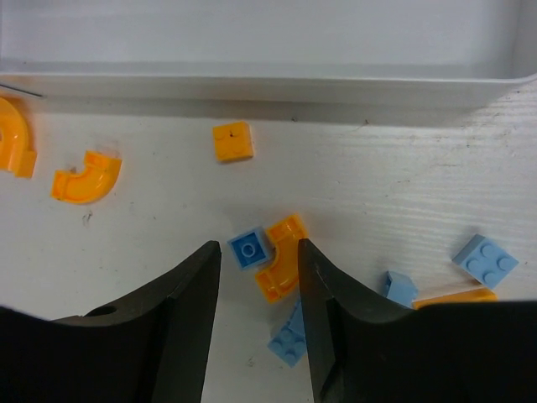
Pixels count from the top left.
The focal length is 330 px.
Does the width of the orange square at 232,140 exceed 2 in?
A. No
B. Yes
A.

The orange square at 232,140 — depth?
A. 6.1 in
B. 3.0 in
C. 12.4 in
A.

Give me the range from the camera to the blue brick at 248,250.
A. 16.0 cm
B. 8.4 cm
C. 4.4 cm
A.

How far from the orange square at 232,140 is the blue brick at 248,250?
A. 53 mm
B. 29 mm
A.

